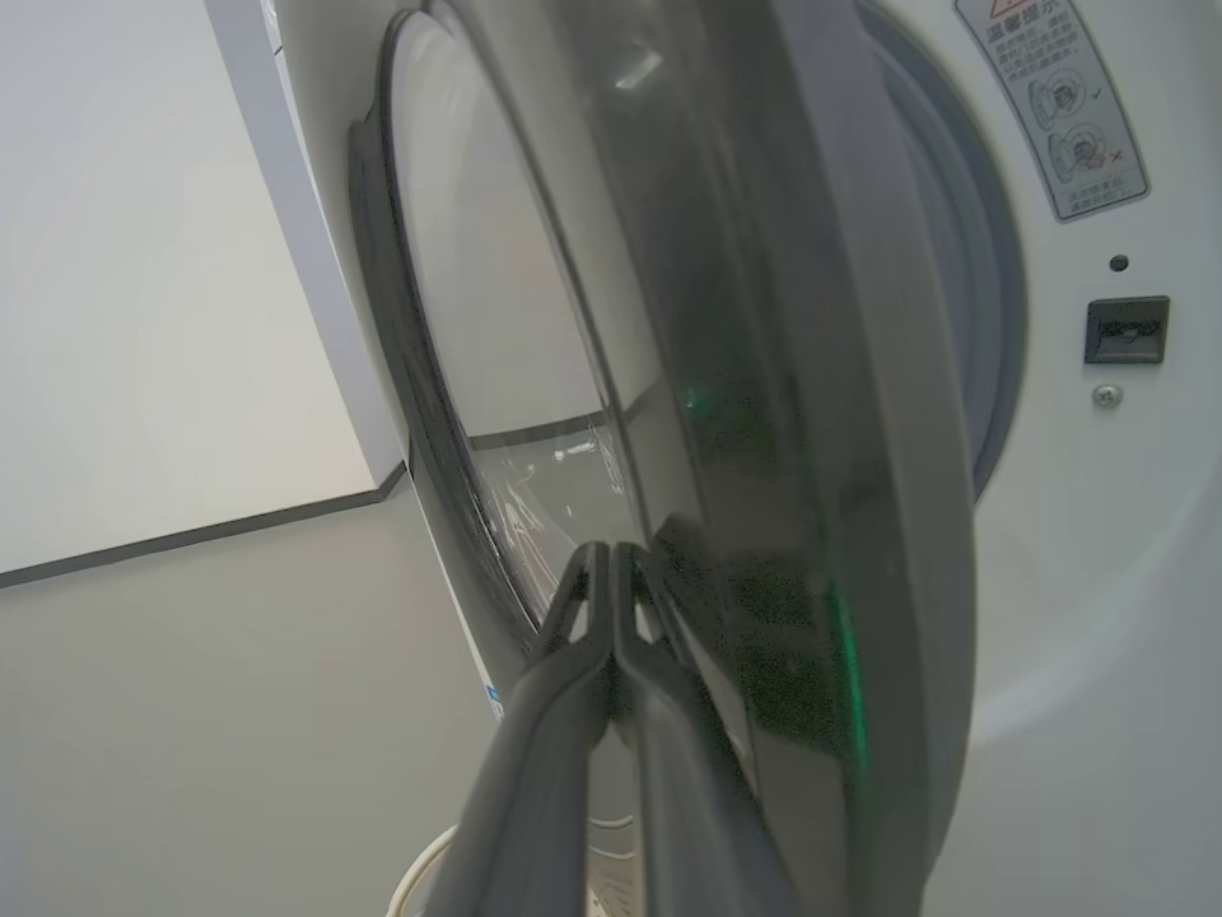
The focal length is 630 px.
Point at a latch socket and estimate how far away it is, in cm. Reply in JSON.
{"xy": [1128, 329], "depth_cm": 18.5}
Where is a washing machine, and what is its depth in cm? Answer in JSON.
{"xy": [1179, 548], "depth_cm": 19.0}
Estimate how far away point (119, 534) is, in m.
1.469
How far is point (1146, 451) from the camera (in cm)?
19.3
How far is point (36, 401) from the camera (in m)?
1.356
